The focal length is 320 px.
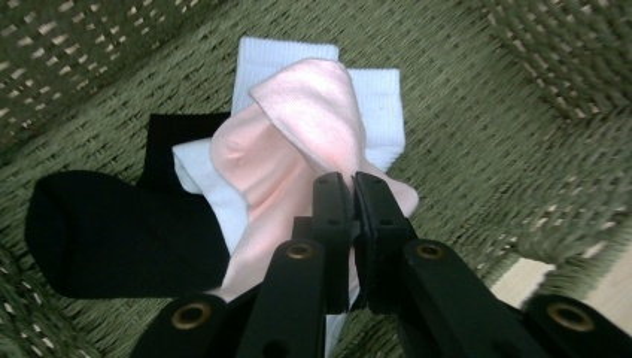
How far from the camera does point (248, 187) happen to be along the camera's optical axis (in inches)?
7.51

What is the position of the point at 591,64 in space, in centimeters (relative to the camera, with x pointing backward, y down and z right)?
(-22.2, -7.9, 19.0)

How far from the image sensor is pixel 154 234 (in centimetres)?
20.0

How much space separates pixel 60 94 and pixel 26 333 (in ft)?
0.46

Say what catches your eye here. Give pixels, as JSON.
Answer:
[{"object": "pale pink sock", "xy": [298, 140]}]

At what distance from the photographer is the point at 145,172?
0.21 meters

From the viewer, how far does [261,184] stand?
0.620 ft

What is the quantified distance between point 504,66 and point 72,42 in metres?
0.30

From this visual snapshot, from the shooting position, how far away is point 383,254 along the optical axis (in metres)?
0.08

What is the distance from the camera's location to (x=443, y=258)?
0.07 metres

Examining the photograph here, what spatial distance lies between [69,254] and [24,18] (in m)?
0.13

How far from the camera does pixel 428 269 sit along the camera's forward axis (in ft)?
0.22

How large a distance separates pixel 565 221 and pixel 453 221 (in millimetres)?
82

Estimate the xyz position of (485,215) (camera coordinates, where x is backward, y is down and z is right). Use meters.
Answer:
(-0.241, 0.027, 0.126)

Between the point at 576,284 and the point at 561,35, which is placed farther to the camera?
the point at 561,35

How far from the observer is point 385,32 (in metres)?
0.25

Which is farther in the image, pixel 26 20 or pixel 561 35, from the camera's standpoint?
pixel 561 35

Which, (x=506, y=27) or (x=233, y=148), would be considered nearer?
(x=233, y=148)
